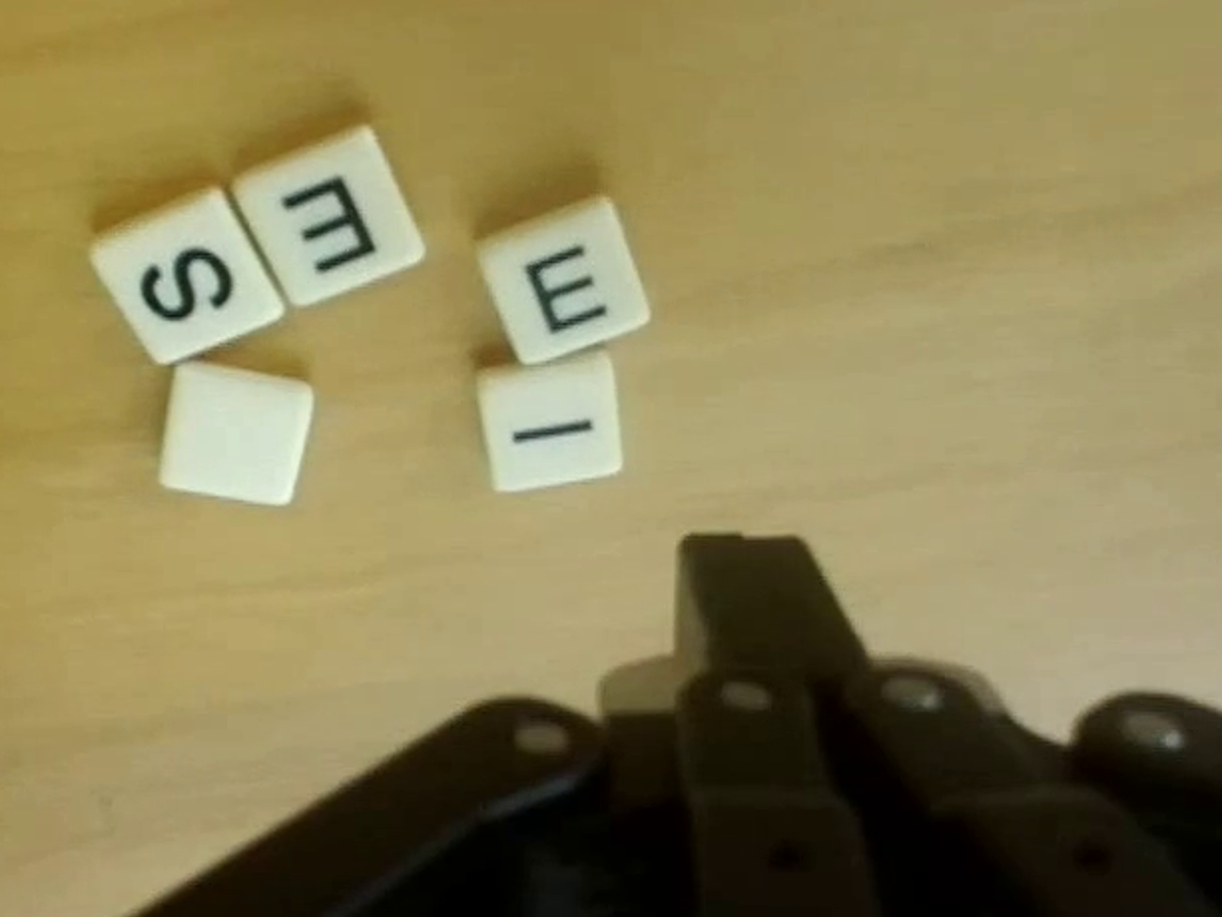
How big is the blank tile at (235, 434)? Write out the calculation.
Physical size ≈ 1.9 cm
Edges: (165, 421), (306, 447)
Apparent size = √((306 - 165)² + (447 - 421)²) = 143 px
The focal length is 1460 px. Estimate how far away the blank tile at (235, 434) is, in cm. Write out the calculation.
Distance from the camera = focal length × physical size / apparent size = 1460 × 1.9 / 143 = 19.4 cm
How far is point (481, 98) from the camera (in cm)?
17.9
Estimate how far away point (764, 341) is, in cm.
20.3
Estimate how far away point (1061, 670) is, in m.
0.246
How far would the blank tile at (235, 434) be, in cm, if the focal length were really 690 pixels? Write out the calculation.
Distance from the camera = focal length × physical size / apparent size = 690 × 1.9 / 143 = 9.2 cm
